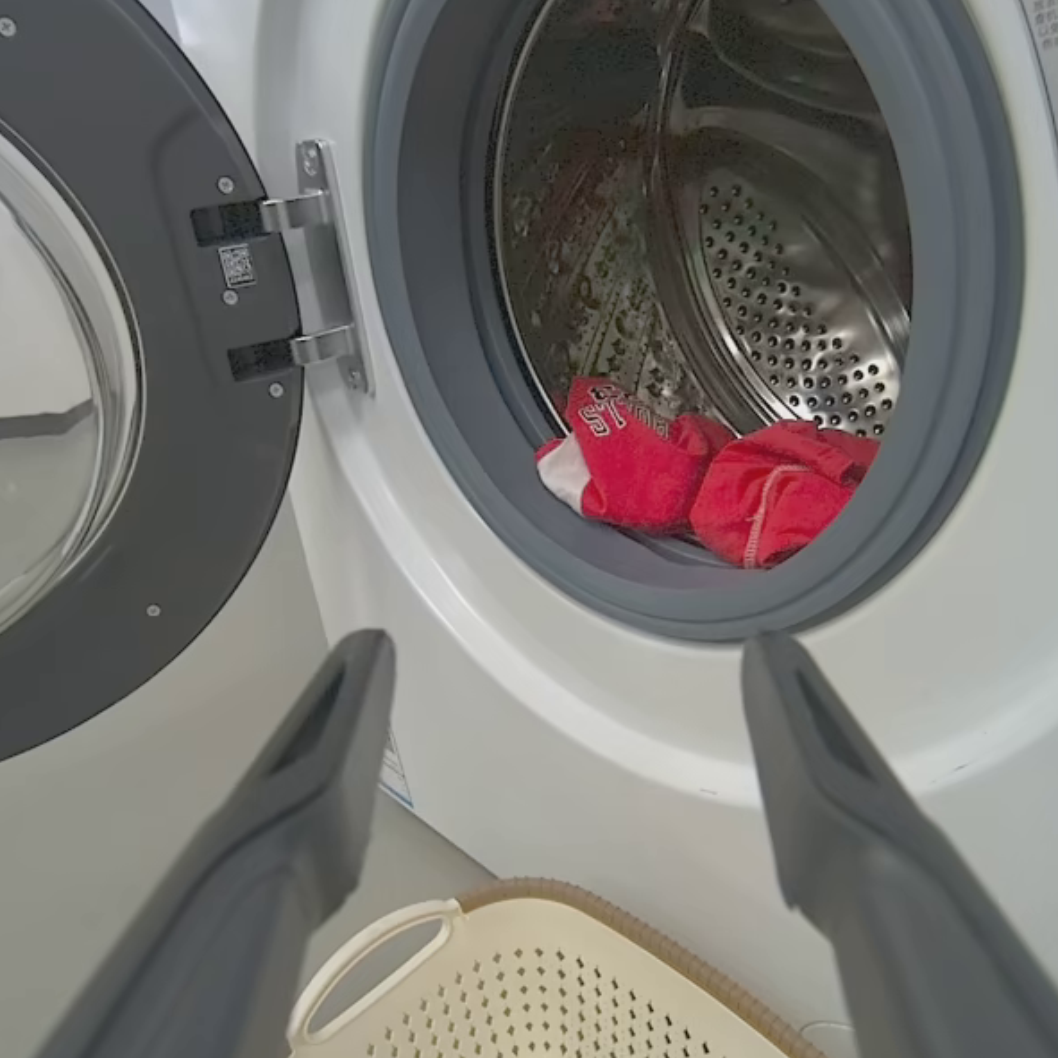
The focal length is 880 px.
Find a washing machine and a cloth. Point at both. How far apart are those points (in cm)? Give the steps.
Washing machine: pixel (18, 289), depth ≈ 40.2 cm
Cloth: pixel (623, 473), depth ≈ 48.0 cm
Difference in the image plane ≈ 29.8 cm
Depth difference = 48.0 - 40.2 = 7.8 cm
Distance = √(difference in the image plane² + depth difference²) = √(29.8² + 7.8²) = 30.8 cm
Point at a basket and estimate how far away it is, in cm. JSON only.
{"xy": [552, 1040], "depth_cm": 50.8}
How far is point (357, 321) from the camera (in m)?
0.50
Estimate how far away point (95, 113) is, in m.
0.40
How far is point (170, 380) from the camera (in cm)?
45.8
